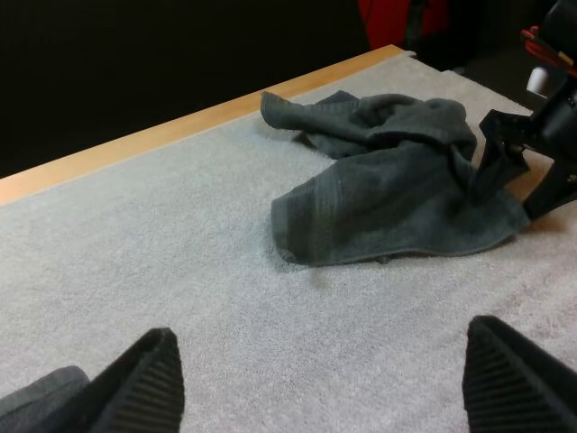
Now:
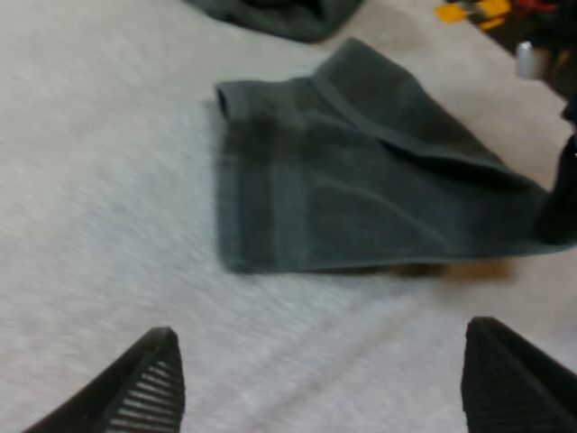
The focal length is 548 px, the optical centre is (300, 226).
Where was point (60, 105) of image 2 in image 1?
[223, 237]
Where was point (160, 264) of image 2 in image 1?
[293, 347]
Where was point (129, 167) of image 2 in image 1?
[271, 275]
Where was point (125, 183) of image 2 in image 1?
[268, 287]
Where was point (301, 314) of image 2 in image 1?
[415, 387]
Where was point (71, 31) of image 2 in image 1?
[231, 184]
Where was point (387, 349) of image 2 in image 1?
hidden
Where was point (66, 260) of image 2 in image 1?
[223, 346]
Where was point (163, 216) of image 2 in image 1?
[296, 310]
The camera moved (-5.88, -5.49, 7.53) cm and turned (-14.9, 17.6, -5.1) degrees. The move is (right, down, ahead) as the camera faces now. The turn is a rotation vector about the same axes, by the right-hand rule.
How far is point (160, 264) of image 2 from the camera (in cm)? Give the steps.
Match in image 1: (293, 347)
Lens distortion: small
Corrected for the turn = (293, 347) rotated by (14.9, -17.6, 5.1) degrees = (115, 195)
Parallax in y = 195 − 264 = -69 px
Pixels from centre = 195 − 226 = -31 px
Depth = (focal length × move down − pixels from centre × move ahead) / parallax = (548 × (-5.49) − (-31) × 7.53) / (-69) = (-3008.52 − (-233.43)) / (-69) = -2775.09 / (-69) = 40.2 cm
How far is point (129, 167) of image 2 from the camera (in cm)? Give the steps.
Match in image 1: (271, 275)
Lens distortion: small
Corrected for the turn = (271, 275) rotated by (14.9, -17.6, 5.1) degrees = (93, 118)
Parallax in y = 118 − 167 = -49 px
Pixels from centre = 118 − 226 = -108 px
Depth = (focal length × move down − pixels from centre × move ahead) / parallax = (548 × (-5.49) − (-108) × 7.53) / (-49) = (-3008.52 − (-813.24)) / (-49) = -2195.28 / (-49) = 44.8 cm
